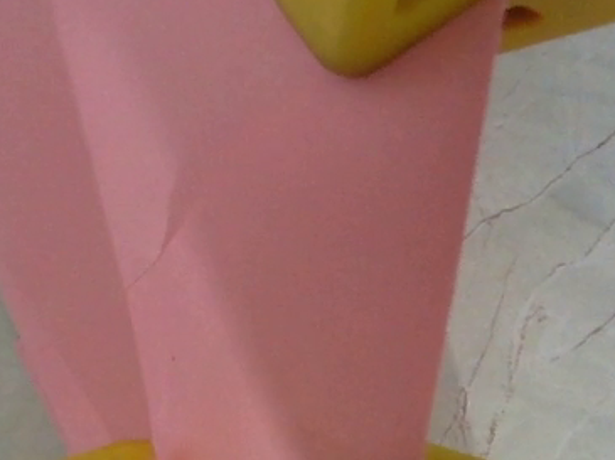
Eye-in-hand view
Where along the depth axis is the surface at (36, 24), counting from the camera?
109 mm
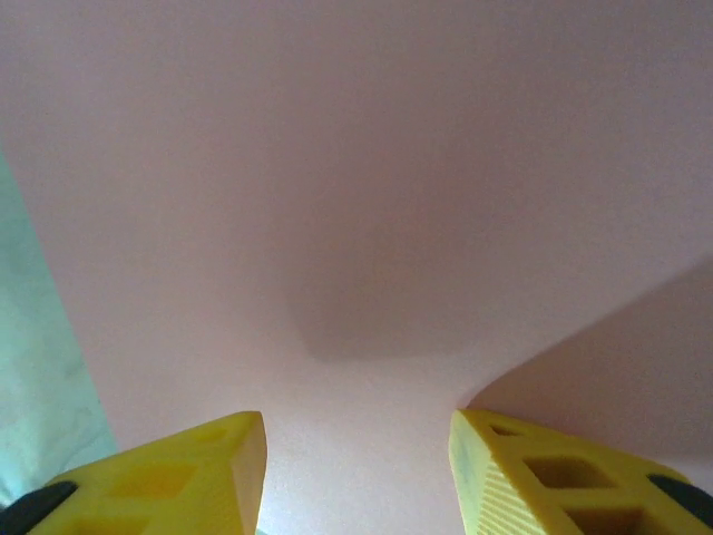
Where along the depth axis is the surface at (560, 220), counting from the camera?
65 mm
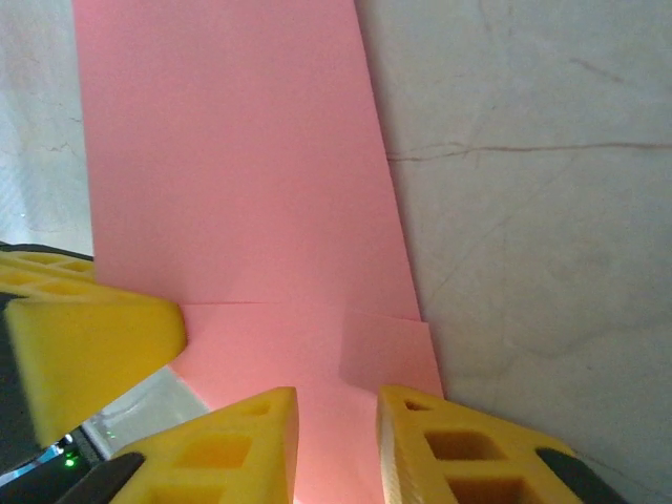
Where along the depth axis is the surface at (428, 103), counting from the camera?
67 mm
